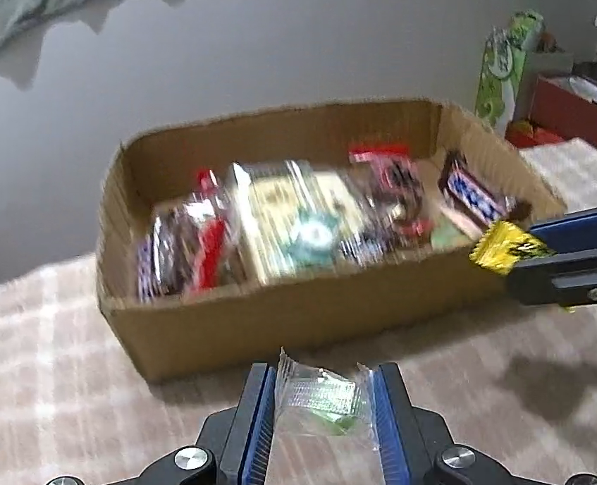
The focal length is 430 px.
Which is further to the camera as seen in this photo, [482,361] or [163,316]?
[482,361]

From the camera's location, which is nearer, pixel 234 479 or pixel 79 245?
pixel 234 479

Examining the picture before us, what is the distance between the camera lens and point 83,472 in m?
0.174

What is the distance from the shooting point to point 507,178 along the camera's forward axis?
274mm

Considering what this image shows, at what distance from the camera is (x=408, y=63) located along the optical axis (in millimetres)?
780

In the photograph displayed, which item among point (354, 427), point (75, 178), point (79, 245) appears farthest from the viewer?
point (79, 245)

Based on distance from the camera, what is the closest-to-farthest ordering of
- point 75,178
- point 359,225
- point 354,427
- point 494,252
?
point 354,427, point 494,252, point 359,225, point 75,178

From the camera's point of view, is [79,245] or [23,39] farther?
[79,245]

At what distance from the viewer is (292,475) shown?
0.579ft

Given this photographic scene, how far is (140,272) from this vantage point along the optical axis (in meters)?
0.243

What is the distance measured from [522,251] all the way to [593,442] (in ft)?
0.387

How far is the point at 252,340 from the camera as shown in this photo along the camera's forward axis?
0.207 m

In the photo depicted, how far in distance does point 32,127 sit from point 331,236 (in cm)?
58.2

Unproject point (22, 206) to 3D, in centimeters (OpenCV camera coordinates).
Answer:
(-47.2, -6.7, 63.1)

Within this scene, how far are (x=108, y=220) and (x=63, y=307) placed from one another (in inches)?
3.10

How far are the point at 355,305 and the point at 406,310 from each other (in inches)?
1.40

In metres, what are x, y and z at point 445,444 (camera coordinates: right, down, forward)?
(0.030, 0.042, 0.080)

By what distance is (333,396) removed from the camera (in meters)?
0.118

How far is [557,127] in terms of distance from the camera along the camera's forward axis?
2.534 ft

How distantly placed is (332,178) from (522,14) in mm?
820

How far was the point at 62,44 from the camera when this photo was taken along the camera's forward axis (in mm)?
523

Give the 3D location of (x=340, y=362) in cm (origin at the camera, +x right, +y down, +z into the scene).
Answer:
(2.2, 6.4, 22.3)

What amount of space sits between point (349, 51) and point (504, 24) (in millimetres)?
398
